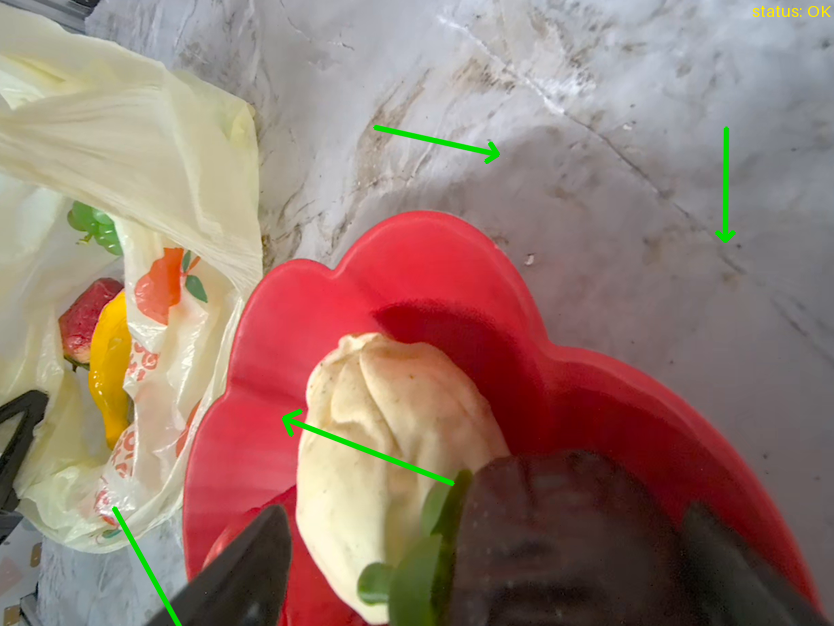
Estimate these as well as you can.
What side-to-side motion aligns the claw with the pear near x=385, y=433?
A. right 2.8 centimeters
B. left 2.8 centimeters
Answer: B. left 2.8 centimeters
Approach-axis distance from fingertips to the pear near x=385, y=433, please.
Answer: 2.9 centimeters.
